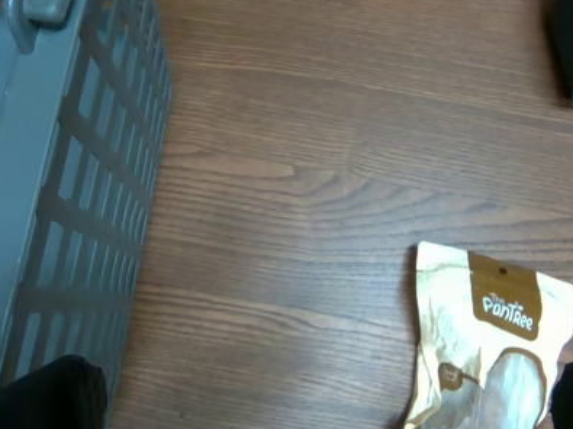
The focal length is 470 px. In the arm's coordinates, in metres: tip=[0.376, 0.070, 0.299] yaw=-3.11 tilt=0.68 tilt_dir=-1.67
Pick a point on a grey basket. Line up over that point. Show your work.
Grey basket: at (23, 148)
Where the gripper would land: (285, 336)
Offset right in the picture ≈ -0.093 m
Offset up in the picture ≈ 0.067 m
Picture right, in the arm's axes = (cos(yaw), sin(yaw)) = (cos(-3.11), sin(-3.11)) = (-1.000, -0.032)
Picture up, in the arm's axes = (-sin(yaw), cos(yaw)) = (0.032, -1.000)
Move = offset right × picture right + offset up × picture up = -0.093 × (-1.000, -0.032) + 0.067 × (0.032, -1.000) = (0.095, -0.064) m
Goal = tip + move = (0.376, 0.070) + (0.095, -0.064) = (0.471, 0.006) m
Length of the move = √(0.095² + (-0.064)²) = 0.115 m
Lined up already (within 0.02 m)? 0.115 ≥ 0.02, so no
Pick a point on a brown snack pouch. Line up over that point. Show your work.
Brown snack pouch: at (498, 309)
Where the gripper would land: (285, 336)
Offset right in the picture ≈ 0.166 m
Offset up in the picture ≈ 0.023 m
Picture right, in the arm's axes = (cos(yaw), sin(yaw)) = (cos(-3.11), sin(-3.11)) = (-1.000, -0.032)
Picture up, in the arm's axes = (-sin(yaw), cos(yaw)) = (0.032, -1.000)
Move = offset right × picture right + offset up × picture up = 0.166 × (-1.000, -0.032) + 0.023 × (0.032, -1.000) = (-0.165, -0.028) m
Goal = tip + move = (0.376, 0.070) + (-0.165, -0.028) = (0.211, 0.042) m
Length of the move = √((-0.165)² + (-0.028)²) = 0.167 m
Lined up already (within 0.02 m)? 0.167 ≥ 0.02, so no
